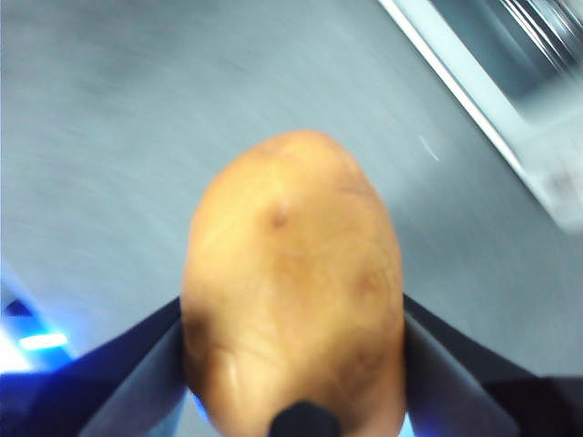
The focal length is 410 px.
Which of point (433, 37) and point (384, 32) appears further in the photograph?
point (384, 32)

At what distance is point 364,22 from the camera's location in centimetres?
40.0

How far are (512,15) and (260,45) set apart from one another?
0.21 meters

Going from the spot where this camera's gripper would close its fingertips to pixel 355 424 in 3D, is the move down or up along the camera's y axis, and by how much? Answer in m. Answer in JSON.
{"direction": "down", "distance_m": 0.018}

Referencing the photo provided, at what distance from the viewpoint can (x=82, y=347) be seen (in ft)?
1.10

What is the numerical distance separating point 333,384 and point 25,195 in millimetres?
359

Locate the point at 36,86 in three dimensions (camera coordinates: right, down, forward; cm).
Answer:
(-23.0, -11.4, 36.1)

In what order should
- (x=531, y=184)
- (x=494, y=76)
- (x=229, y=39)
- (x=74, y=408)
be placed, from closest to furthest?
(x=74, y=408)
(x=494, y=76)
(x=531, y=184)
(x=229, y=39)

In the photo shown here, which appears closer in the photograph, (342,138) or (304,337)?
(304,337)

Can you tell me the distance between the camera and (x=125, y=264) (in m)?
0.35

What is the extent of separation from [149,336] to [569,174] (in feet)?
1.09

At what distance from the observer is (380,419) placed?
0.09m

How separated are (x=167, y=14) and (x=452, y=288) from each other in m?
0.36

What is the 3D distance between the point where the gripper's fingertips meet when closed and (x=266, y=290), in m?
0.05

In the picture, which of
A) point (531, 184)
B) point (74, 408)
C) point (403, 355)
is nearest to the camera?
point (74, 408)

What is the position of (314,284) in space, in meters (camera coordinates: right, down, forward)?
(0.003, 0.014, 0.086)

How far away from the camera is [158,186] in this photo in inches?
14.16

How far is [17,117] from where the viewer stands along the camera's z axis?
356 millimetres

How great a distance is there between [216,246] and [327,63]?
0.34m

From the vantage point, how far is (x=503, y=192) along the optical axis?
15.33 inches

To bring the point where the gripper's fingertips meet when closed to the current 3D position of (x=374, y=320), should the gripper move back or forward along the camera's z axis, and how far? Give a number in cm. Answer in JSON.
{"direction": "back", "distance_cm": 4.4}

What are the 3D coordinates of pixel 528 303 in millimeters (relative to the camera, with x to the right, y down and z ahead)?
(209, 79, 376)

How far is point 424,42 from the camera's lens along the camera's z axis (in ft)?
1.23

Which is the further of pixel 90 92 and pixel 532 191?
pixel 532 191

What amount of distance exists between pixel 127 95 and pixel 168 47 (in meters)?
0.06

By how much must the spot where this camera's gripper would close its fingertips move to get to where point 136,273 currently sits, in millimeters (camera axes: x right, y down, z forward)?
(-137, 22, 214)

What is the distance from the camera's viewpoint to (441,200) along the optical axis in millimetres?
382
